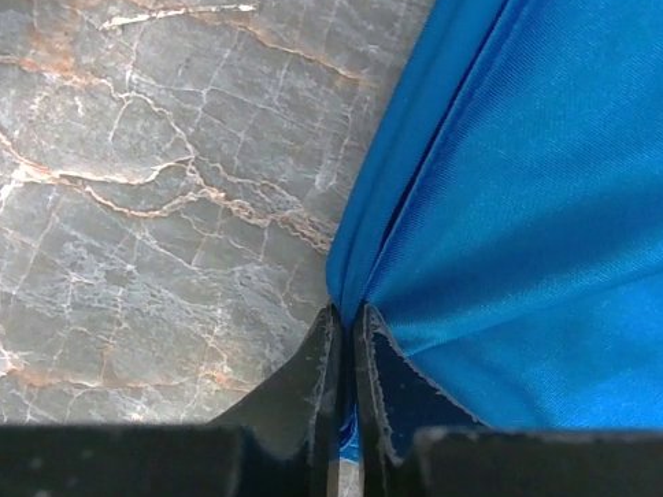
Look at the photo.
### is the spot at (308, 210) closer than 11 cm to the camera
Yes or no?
no

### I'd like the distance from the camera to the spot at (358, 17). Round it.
13 cm

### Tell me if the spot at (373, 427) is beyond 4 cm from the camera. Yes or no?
yes

